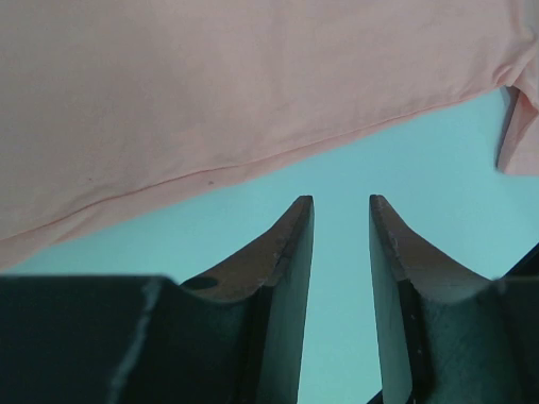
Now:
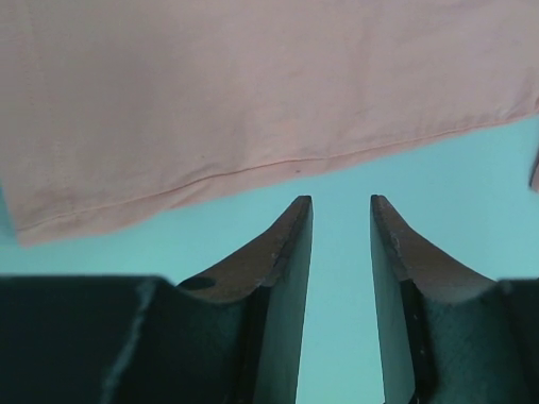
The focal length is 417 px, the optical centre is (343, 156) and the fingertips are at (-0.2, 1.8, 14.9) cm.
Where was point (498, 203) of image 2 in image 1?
[461, 189]
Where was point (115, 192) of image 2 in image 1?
out of view
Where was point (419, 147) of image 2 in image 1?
[359, 138]
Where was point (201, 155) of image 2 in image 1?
[87, 178]
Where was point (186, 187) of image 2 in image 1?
[71, 217]
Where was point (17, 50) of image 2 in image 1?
out of view
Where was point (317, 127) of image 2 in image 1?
[230, 130]
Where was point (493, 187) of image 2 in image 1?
[454, 172]
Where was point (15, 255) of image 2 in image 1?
out of view
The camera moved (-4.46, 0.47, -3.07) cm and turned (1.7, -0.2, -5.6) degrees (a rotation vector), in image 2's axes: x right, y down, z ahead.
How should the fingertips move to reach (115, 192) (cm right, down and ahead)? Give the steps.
Same point in image 1: out of view, so can't triangulate
Depth ≈ 20.7 cm
Right of the camera ≈ -11.5 cm
Down from the camera ≈ 1.8 cm
From the fingertips = (right, down, depth) − fingertips = (-11.5, 1.8, 20.7) − (-0.2, 1.8, 14.9) = (-11.3, 0.0, 5.8) cm
Between the fingers? no
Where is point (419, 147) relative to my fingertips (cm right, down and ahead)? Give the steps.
Same point in image 1: (359, 138)
Lens distortion: small
With the camera's turn undone = (359, 138) rotated by (-1.7, 0.2, 5.6) degrees = (362, 152)
Shift in x = 362 − 419 = -57 px
Pixels from centre = 362 − 343 = 19 px
Depth = (focal length × move right − pixels from centre × move ahead) / shift = (417 × (-4.46) − 19 × (-3.07)) / (-57) = (-1859.82 − (-58.33)) / (-57) = -1801.49 / (-57) = 31.6 cm
Right of the camera = (x − centre x) × depth / focal length = (419 − 343) × 31.6 / 417 = 5.8 cm
Down from the camera = (y − centre y) × depth / focal length = (147 − 156) × 31.6 / 417 = -0.7 cm
From the fingertips = (right, down, depth) − fingertips = (5.8, -0.7, 31.6) − (-0.2, 1.8, 14.9) = (6.0, -2.5, 16.7) cm
Between the fingers? no
